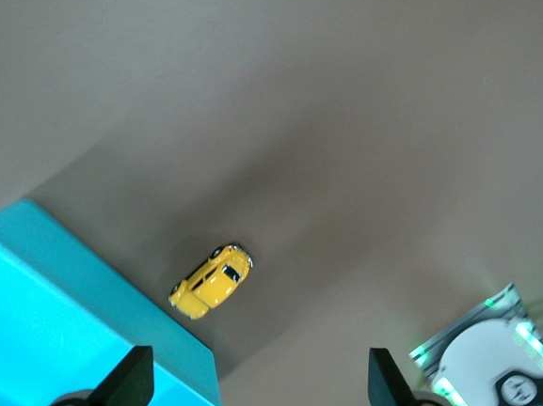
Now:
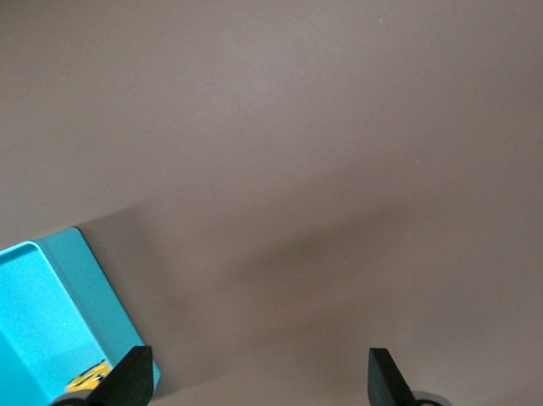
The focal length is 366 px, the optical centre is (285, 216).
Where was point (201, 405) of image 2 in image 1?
[272, 372]
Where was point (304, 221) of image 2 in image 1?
[354, 96]
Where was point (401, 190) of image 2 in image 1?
[470, 17]
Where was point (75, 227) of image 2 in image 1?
[25, 198]
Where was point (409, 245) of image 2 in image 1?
[486, 94]
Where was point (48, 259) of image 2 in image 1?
[8, 248]
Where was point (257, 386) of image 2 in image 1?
[333, 327]
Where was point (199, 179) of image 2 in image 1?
[196, 70]
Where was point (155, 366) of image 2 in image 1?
[204, 347]
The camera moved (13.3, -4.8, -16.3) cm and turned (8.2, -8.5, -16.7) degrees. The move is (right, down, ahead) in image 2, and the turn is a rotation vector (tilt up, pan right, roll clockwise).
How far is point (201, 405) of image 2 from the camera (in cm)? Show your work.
Match in image 1: (272, 372)
Lens distortion: small
Corrected for the turn = (272, 372) rotated by (-8.2, 8.5, 16.7) degrees = (271, 434)
Disparity in x = 271 - 201 = 70 px
Pixels from centre = 271 - 285 = -14 px
Depth = (focal length × move right - pixels from centre × move ahead) / disparity = (366 × 13.3 - (-14) × (-16.3)) / 70 = (4867.8 - 228.2) / 70 = 4639.6 / 70 = 66.3 cm
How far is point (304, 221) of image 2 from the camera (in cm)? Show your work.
Match in image 1: (354, 96)
Lens distortion: small
Corrected for the turn = (354, 96) rotated by (-8.2, 8.5, 16.7) degrees = (433, 180)
Disparity in x = 433 - 304 = 129 px
Pixels from centre = 433 - 285 = 148 px
Depth = (focal length × move right - pixels from centre × move ahead) / disparity = (366 × 13.3 - 148 × (-16.3)) / 129 = (4867.8 - (-2412.4)) / 129 = 7280.2 / 129 = 56.4 cm
